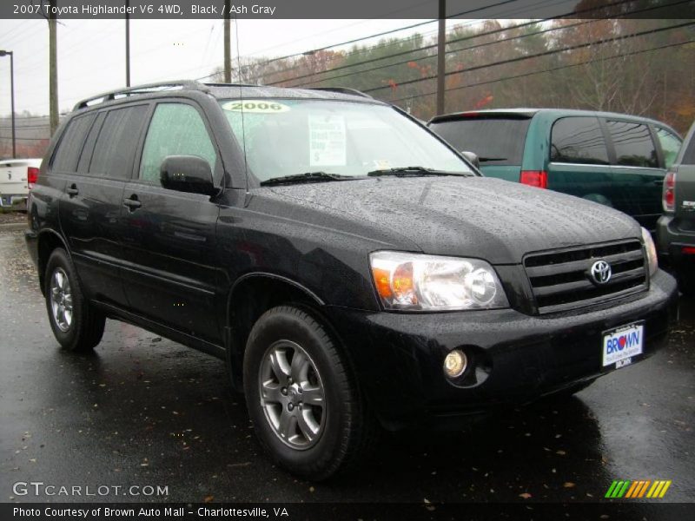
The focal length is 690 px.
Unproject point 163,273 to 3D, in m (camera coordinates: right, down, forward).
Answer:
(-1.05, 0.08, 3.91)

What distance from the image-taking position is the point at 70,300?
5176mm

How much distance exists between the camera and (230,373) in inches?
139

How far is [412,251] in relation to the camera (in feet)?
9.00

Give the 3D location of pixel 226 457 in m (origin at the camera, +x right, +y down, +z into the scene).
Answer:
(-0.60, 0.97, 3.38)

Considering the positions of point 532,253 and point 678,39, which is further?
point 678,39

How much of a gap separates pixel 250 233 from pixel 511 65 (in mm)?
43789

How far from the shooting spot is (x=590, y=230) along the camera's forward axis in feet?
10.3

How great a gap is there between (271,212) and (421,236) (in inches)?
31.4

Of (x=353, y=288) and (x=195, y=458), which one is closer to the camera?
(x=353, y=288)

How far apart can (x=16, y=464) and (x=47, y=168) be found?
3.04 m

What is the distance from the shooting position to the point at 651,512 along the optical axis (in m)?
2.78

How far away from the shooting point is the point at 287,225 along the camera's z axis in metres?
3.12

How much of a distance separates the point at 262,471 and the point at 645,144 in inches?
274

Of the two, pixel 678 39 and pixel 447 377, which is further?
pixel 678 39

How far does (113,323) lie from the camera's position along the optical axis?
6500 millimetres

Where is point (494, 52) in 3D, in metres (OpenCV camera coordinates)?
(8.64, -12.21, 40.28)

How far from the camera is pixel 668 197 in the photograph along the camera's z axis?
6.29 m

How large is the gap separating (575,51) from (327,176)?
4527cm

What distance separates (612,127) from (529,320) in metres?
5.91

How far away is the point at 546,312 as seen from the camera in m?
2.83

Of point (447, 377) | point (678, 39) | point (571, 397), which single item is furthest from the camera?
point (678, 39)

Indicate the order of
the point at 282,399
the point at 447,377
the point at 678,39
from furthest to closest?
the point at 678,39, the point at 282,399, the point at 447,377
